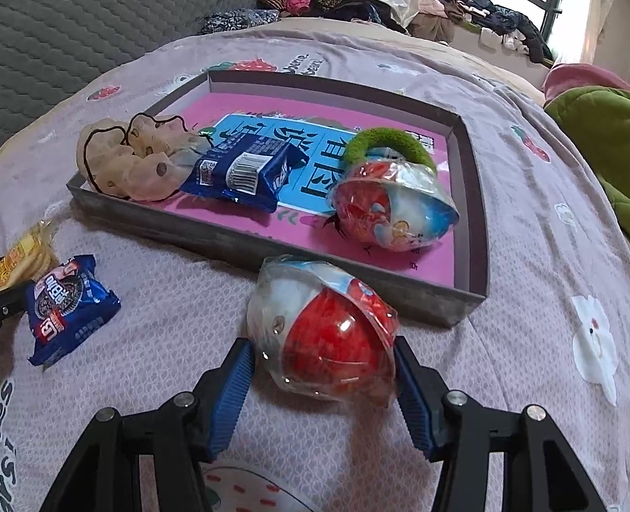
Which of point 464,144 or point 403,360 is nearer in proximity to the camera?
point 403,360

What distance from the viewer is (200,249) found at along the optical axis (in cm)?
15.6

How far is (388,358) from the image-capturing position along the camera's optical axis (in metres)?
0.094

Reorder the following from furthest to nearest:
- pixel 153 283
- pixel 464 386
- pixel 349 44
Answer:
1. pixel 349 44
2. pixel 153 283
3. pixel 464 386

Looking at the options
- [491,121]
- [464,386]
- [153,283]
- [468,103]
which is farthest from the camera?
[468,103]

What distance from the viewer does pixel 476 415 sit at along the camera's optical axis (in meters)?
0.061

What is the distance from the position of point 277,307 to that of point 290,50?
0.547 meters

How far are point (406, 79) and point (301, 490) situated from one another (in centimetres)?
50.0

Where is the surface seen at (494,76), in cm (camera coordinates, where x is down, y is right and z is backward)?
(-62.5, 60.2, -68.1)

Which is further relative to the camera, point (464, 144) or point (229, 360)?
point (464, 144)

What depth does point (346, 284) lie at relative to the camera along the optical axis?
0.099 metres

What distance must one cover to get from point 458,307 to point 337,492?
0.104 m

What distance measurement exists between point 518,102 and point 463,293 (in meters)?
0.551

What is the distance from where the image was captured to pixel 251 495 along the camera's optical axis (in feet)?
0.264

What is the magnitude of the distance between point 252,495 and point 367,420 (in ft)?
0.197

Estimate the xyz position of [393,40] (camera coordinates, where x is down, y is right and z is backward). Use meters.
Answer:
(-0.793, 0.277, -0.785)

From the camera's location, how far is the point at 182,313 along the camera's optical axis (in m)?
0.135

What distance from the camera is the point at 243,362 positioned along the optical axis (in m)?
0.101

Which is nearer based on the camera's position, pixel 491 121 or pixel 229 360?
pixel 229 360

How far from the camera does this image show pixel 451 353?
13.1cm

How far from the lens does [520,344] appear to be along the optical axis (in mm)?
132

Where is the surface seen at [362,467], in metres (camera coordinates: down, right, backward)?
(0.088, 0.019, -0.093)
